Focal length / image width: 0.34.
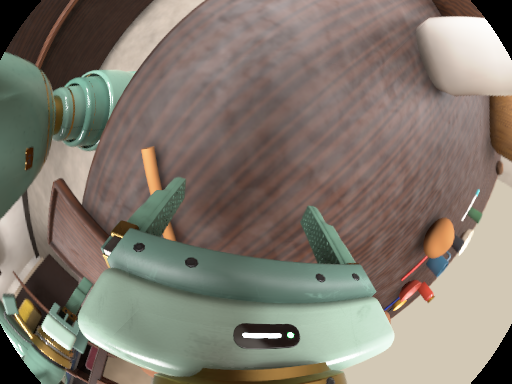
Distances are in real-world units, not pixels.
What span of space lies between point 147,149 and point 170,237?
145mm

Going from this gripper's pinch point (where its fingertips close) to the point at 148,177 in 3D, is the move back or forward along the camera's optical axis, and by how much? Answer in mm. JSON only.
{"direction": "forward", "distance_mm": 58}

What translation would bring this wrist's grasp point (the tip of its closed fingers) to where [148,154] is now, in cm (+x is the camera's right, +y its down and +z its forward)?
(-13.6, -5.9, 4.6)

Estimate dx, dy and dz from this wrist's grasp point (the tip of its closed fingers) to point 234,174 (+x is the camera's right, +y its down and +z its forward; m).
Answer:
(-0.022, -0.033, 0.087)

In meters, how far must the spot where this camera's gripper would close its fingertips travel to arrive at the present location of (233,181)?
0.098

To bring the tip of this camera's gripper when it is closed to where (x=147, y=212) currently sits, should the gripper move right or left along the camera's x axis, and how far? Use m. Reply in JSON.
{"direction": "left", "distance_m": 0.054}

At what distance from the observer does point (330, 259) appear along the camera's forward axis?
10.1 centimetres

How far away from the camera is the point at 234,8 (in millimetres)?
139

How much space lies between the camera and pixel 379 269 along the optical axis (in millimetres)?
388

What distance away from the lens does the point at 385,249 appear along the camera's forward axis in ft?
1.151

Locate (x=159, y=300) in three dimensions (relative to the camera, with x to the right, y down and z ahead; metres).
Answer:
(-0.027, 0.030, 0.037)

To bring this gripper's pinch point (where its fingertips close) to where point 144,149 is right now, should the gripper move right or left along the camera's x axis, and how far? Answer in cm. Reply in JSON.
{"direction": "left", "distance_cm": 14.1}

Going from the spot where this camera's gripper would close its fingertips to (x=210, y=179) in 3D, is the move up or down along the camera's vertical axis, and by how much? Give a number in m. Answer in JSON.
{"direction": "up", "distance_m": 0.027}

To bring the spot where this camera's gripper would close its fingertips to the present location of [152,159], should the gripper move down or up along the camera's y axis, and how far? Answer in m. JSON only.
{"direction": "up", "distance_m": 0.053}

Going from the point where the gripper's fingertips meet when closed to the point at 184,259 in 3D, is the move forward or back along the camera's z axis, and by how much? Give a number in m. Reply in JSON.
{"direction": "back", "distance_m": 0.098}

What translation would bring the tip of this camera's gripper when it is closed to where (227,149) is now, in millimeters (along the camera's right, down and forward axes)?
(-30, -66, 72)

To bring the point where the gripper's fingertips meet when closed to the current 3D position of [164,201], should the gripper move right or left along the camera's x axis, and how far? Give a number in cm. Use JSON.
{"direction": "left", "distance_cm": 5.1}

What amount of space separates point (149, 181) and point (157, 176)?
0.045 feet

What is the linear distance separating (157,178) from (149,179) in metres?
0.012

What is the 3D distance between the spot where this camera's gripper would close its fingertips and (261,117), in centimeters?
12.1
